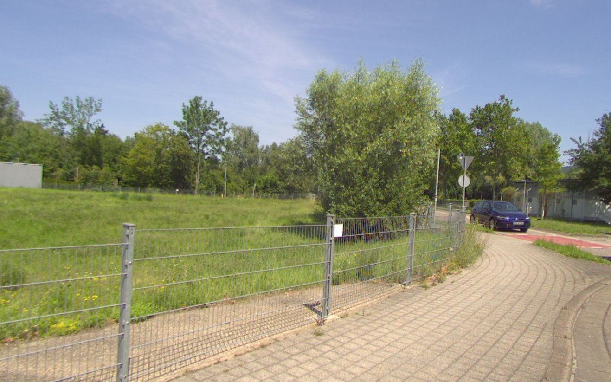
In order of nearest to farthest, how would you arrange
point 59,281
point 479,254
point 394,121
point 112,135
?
point 59,281
point 479,254
point 394,121
point 112,135

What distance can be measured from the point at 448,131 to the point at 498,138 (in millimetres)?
12733

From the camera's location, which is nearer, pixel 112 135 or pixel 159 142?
pixel 159 142

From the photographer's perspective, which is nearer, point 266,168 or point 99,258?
point 99,258

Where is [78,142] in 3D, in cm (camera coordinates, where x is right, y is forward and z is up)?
(-3309, 6840, 676)

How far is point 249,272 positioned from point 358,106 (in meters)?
11.9

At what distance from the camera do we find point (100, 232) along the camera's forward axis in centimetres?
1873

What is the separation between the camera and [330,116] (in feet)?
60.4

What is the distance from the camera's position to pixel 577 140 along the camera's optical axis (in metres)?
41.5

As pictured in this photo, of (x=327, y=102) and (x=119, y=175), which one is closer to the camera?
(x=327, y=102)

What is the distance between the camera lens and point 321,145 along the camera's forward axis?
18809mm

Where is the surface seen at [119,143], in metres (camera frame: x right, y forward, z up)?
(-31.18, 78.67, 7.64)

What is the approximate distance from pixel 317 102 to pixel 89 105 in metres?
61.2

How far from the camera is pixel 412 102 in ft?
56.5

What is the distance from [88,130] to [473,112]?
53.6 metres

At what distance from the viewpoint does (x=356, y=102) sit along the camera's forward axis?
59.0ft

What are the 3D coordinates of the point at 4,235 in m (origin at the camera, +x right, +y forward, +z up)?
(-10.19, 15.96, -1.44)

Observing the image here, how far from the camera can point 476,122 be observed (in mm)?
48214

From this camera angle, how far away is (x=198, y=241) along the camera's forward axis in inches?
647

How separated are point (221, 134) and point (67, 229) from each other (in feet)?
170

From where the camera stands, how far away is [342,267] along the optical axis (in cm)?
748

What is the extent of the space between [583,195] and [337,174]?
36.9m

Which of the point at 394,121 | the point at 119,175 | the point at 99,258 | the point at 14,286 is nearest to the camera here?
the point at 14,286
